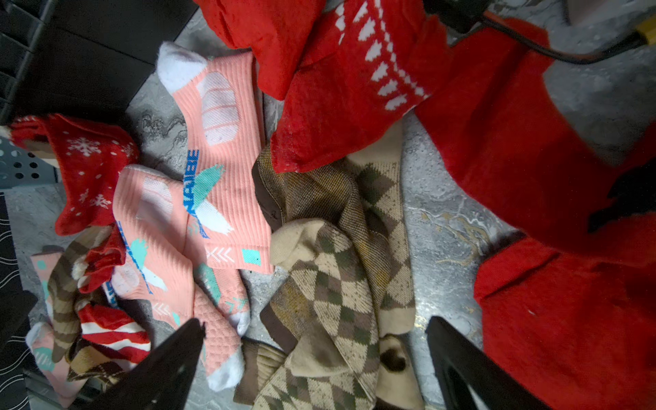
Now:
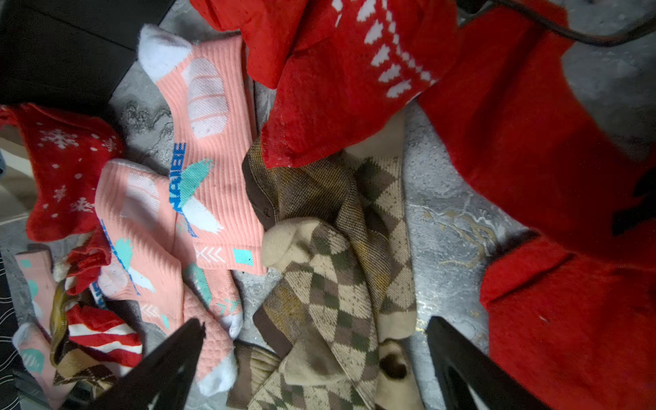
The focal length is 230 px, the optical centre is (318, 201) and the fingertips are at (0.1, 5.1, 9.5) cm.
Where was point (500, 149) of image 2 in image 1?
[489, 156]
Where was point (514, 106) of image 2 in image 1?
[501, 117]
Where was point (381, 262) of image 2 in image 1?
[381, 260]
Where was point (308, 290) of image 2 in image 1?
[313, 287]
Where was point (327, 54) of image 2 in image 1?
[331, 69]
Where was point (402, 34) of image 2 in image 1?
[399, 53]
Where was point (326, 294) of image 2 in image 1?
[330, 290]
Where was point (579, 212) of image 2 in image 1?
[559, 212]
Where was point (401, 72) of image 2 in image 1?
[398, 87]
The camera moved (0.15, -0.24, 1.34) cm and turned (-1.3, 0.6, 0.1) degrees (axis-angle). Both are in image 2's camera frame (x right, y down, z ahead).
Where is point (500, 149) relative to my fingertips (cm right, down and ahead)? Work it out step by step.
In image 1: (489, 156)
Lens distortion: small
Without the rotation = (489, 156) rotated by (1.3, -0.6, -0.1) degrees = (486, 151)
Parallax in x = 486 - 500 = -14 px
Pixels from centre = 486 - 318 = 168 px
Depth = (focal length * move right - pixels from centre * move ahead) / parallax = (230 * 0.15 - 168 * 1.34) / (-14) = (34.5 - 225.12) / (-14) = -190.62 / (-14) = 13.6 cm
Right of the camera ~ 10.8 cm
Down from the camera ~ -2.9 cm
Offset = (right, down, depth) - fingertips = (10.8, -2.9, 13.6) - (0.1, 5.1, 9.5) = (10.7, -8.0, 4.1) cm
If I closed now, would that point be between the fingertips? no
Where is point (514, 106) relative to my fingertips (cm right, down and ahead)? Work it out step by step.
In image 1: (501, 117)
Lens distortion: small
Without the rotation = (501, 117) rotated by (1.3, -0.6, -0.1) degrees = (498, 111)
Parallax in x = 498 - 514 = -16 px
Pixels from centre = 498 - 318 = 180 px
Depth = (focal length * move right - pixels from centre * move ahead) / parallax = (230 * 0.15 - 180 * 1.34) / (-16) = (34.5 - 241.2) / (-16) = -206.7 / (-16) = 12.9 cm
Right of the camera ~ 11.0 cm
Down from the camera ~ -5.0 cm
Offset = (right, down, depth) - fingertips = (11.0, -5.0, 12.9) - (0.1, 5.1, 9.5) = (10.9, -10.1, 3.4) cm
If I closed now, would that point be between the fingertips? no
